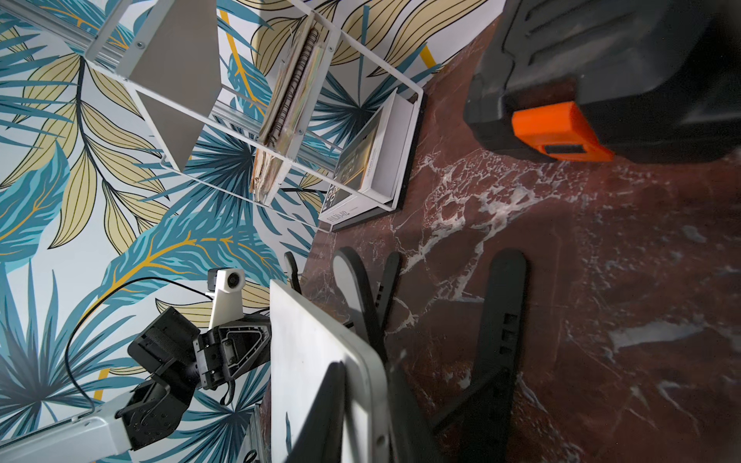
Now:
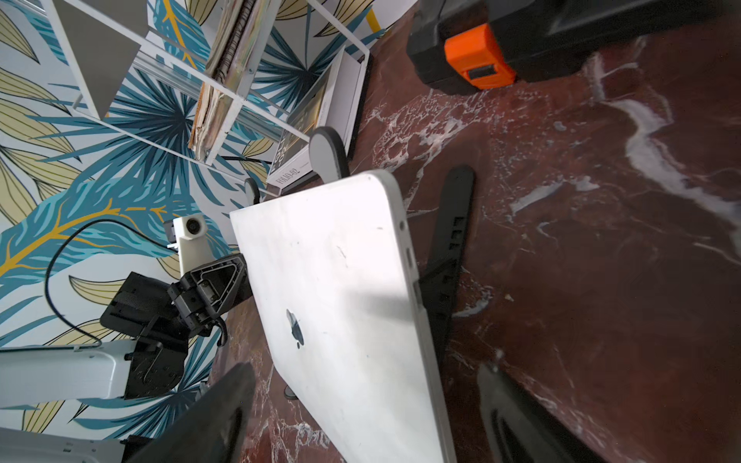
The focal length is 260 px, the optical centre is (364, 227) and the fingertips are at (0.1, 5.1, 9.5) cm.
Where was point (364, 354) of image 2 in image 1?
out of view
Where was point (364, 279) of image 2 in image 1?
out of view
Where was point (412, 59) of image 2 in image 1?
[470, 126]
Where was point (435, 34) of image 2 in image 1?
[499, 106]
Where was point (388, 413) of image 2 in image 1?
out of view
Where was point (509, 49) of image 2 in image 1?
[608, 135]
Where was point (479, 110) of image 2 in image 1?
[558, 183]
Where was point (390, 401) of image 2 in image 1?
out of view
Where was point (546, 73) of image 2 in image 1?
[667, 156]
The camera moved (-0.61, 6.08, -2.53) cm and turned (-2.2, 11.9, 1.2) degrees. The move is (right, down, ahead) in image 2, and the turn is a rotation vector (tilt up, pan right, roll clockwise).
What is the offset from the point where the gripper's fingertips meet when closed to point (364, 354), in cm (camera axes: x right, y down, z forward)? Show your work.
Same point in image 1: out of view, so can't triangulate
Depth by eye ≈ 14.1 cm
Right of the camera ≈ 0.0 cm
Down from the camera ≈ 6.4 cm
Offset = (right, down, depth) − fingertips = (0.0, 6.4, 14.1) − (0.1, 5.1, 9.5) = (-0.1, 1.3, 4.6) cm
Between the fingers? no
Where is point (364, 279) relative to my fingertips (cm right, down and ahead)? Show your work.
Same point in image 1: out of view, so can't triangulate
Depth by eye ≈ 12.2 cm
Right of the camera = (x − centre x) × depth ÷ focal length = (364 − 364) × 12.2 ÷ 260 = 0.0 cm
Down from the camera = (y − centre y) × depth ÷ focal length = (279 − 227) × 12.2 ÷ 260 = 2.4 cm
Offset = (right, down, depth) − fingertips = (0.0, 2.4, 12.2) − (0.1, 5.1, 9.5) = (-0.1, -2.7, 2.7) cm
Between the fingers? no
